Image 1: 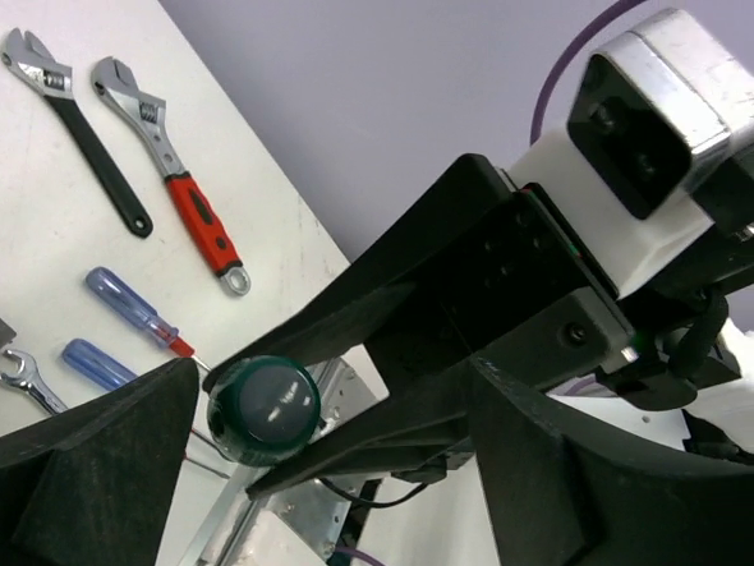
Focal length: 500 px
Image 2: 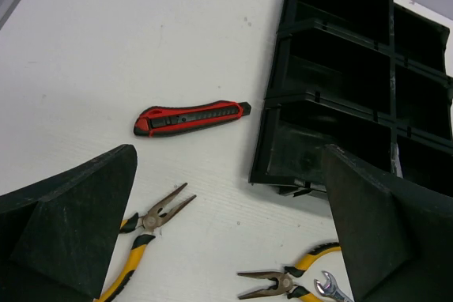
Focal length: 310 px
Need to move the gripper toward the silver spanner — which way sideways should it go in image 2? right
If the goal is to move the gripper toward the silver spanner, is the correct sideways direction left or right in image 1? left
